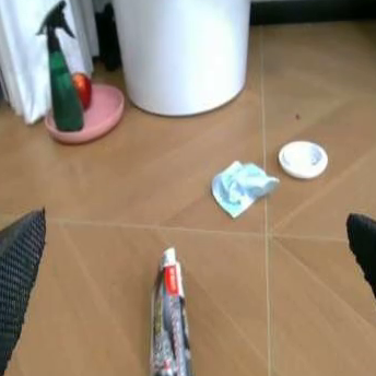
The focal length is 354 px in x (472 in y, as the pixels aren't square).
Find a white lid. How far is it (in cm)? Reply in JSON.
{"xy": [301, 157], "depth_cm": 72.6}
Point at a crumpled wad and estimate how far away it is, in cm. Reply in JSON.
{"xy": [241, 186], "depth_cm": 68.7}
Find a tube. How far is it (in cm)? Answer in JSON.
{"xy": [172, 349], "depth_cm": 46.5}
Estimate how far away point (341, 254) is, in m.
0.58
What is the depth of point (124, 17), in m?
0.86
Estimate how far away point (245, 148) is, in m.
0.79
